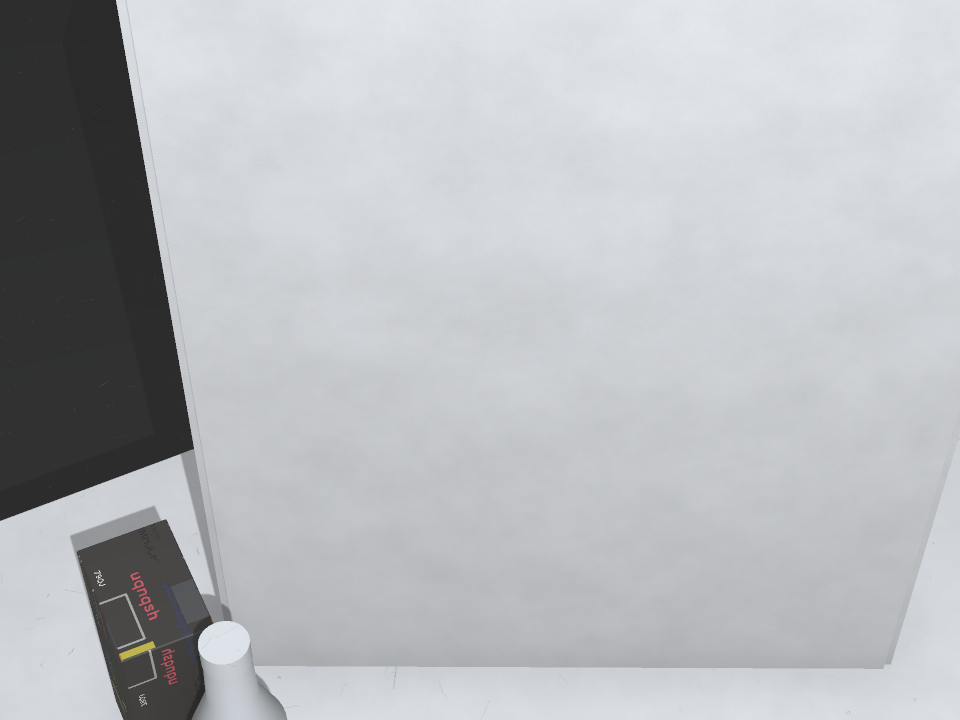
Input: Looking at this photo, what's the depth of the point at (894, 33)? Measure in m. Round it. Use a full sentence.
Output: From the look of it, the point at (894, 33) is 0.92 meters from the camera.
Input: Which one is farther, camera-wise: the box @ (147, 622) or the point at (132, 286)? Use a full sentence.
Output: Between the box @ (147, 622) and the point at (132, 286), the more distant from the lens is the point at (132, 286).
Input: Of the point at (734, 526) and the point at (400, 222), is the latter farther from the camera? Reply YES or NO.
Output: NO
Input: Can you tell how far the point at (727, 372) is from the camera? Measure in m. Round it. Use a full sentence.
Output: In camera coordinates, the point at (727, 372) has a depth of 1.11 meters.
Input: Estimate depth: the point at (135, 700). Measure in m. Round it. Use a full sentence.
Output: The camera sees the point at (135, 700) at a depth of 1.17 meters.
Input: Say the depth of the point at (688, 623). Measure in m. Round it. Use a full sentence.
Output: From where the picture was taken, the point at (688, 623) is about 1.31 meters away.
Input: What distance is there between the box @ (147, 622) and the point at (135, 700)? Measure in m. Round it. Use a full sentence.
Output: The distance of the box @ (147, 622) from the point at (135, 700) is about 0.05 meters.
